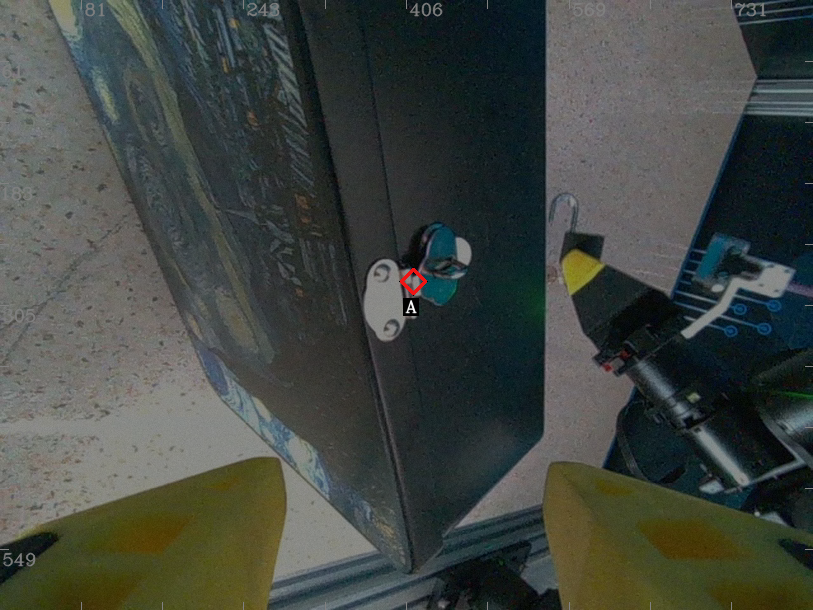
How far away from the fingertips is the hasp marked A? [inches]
2.1
